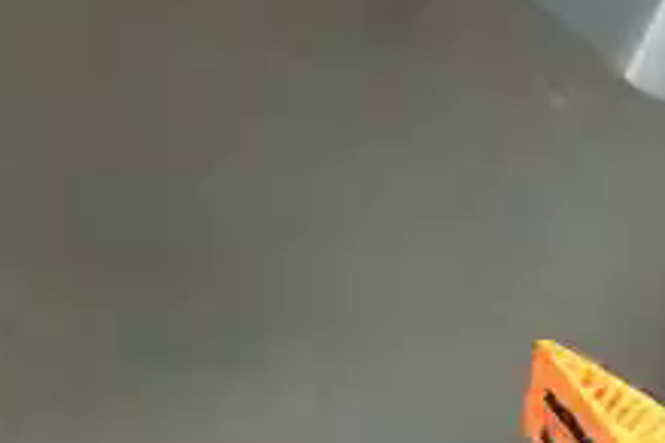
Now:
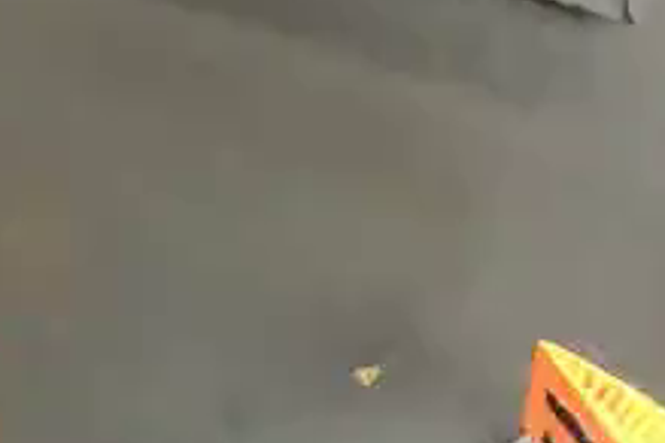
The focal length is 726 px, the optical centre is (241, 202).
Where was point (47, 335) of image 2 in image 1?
out of view
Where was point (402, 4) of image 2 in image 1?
out of view
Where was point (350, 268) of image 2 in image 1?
out of view
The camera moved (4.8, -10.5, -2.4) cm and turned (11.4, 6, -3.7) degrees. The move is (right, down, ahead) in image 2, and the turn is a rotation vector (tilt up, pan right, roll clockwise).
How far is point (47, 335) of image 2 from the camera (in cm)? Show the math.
Same point in image 1: out of view, so can't triangulate
Depth ≈ 20.0 cm
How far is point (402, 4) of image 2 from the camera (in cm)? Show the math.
Same point in image 1: out of view, so can't triangulate
Depth ≈ 16.8 cm
